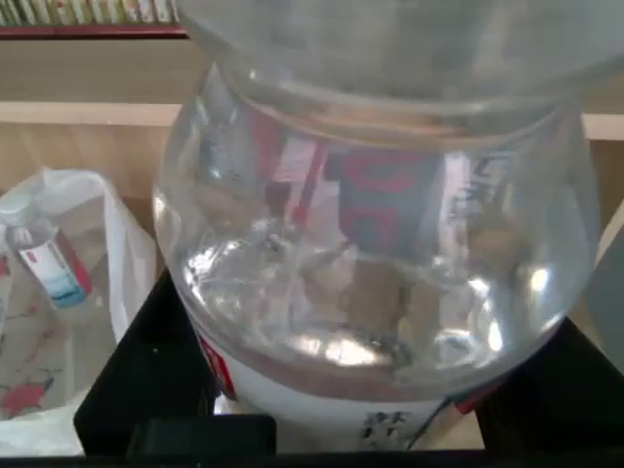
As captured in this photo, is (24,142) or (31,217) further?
(24,142)

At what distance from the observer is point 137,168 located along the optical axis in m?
0.70

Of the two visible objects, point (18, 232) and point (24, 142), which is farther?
point (24, 142)

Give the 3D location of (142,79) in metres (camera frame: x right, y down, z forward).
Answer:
(-0.187, -0.170, 0.463)

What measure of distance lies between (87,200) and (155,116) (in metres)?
0.18

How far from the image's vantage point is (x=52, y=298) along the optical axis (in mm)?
519

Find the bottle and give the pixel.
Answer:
(384, 260)

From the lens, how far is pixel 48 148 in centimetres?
68.9

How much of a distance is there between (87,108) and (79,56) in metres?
0.15

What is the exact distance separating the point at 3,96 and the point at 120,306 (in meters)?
0.27

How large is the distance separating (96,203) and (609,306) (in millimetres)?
1614

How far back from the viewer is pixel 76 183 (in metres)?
0.51

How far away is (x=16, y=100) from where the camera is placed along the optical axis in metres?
0.44

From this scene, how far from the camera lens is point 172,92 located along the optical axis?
437 millimetres

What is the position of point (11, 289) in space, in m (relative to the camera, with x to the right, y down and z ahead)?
(-0.397, 0.073, 0.544)

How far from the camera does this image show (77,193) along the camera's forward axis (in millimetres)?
515

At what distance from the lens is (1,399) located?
47.6 cm
